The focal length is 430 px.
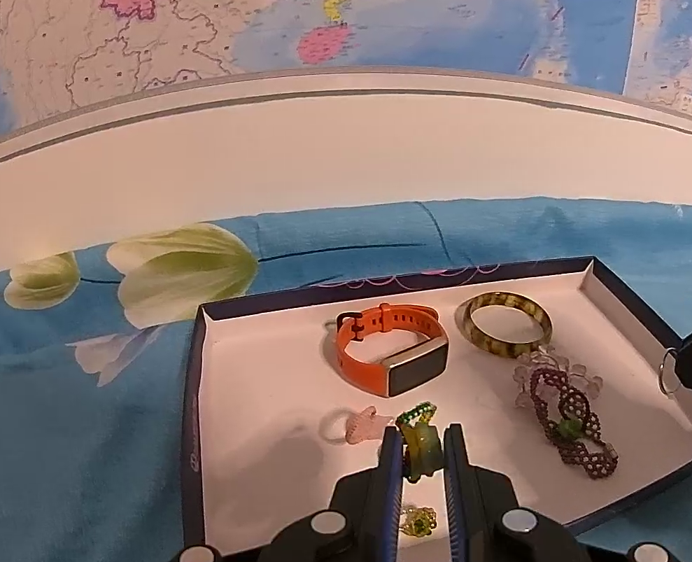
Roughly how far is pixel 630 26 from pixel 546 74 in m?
0.11

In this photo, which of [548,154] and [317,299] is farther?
[548,154]

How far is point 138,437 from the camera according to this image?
0.21 m

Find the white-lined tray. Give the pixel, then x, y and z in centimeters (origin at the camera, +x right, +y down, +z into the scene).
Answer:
(192, 410), at (-7.9, 6.2, 20.1)

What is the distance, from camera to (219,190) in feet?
1.06

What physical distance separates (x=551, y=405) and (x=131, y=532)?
23.0 centimetres

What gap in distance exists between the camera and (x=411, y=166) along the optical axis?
1.118ft

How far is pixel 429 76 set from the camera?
11.92 inches

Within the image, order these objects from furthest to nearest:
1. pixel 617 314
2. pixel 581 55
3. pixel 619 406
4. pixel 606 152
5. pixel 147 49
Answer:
pixel 606 152
pixel 581 55
pixel 617 314
pixel 147 49
pixel 619 406

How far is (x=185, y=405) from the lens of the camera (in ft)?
0.65

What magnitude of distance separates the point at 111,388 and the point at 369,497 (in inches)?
8.78

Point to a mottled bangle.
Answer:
(502, 348)

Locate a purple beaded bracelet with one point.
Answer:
(570, 418)

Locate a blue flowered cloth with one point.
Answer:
[31,474]

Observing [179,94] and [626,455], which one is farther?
[179,94]

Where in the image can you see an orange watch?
(390, 353)

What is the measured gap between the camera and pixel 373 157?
33.3 centimetres

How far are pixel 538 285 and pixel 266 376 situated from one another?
0.21m

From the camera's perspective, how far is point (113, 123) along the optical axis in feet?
0.92

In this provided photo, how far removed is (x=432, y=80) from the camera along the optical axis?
0.999 feet

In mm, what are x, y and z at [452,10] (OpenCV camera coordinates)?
(70, -208, 274)

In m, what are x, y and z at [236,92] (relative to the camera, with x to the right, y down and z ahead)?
(-0.084, -0.138, 0.288)

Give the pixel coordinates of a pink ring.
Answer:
(355,424)
